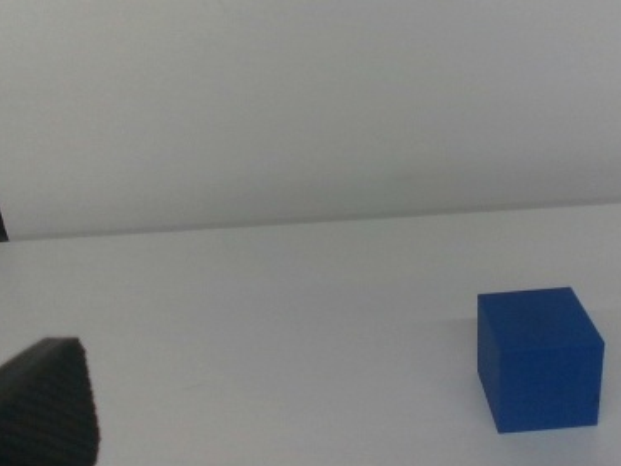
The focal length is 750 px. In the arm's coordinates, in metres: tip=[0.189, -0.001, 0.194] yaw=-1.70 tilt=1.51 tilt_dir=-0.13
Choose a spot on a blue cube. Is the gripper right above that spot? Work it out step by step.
Blue cube: pixel (538, 358)
Where the gripper would land: below the image
Offset right in the image ≈ 0.077 m
Offset up in the image ≈ 0.191 m
Image right, in the arm's axes = (cos(yaw), sin(yaw)) = (cos(-1.70), sin(-1.70)) = (-0.129, -0.992)
Image up, in the arm's axes = (-sin(yaw), cos(yaw)) = (0.992, -0.129)
Move = offset right * image right + offset up * image up = 0.077 * (-0.129, -0.992) + 0.191 * (0.992, -0.129) = (0.180, -0.101) m
Target = tip + move = (0.189, -0.001) + (0.180, -0.101) = (0.369, -0.102) m
Length of the move = sqrt(0.180^2 + (-0.101)^2) = 0.206 m
Lined up (within 0.02 m)? 0.206 >= 0.02, so no
